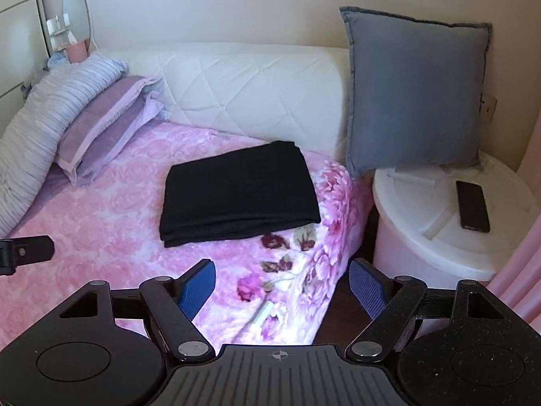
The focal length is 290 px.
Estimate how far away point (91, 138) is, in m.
0.81
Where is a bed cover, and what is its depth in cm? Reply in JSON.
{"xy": [101, 226], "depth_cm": 71.2}
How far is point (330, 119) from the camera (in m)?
0.74
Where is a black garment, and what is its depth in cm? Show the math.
Pixel: (255, 191)
Endpoints: (162, 211), (310, 179)
Span in pixels = √((310 − 162)² + (211 − 179)²) = 151 px
Real span ≈ 35.9 cm
Distance from the camera = focal length × real span ÷ span in pixels = 290 × 35.9 ÷ 151 = 68.9 cm
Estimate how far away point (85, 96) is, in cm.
81.8
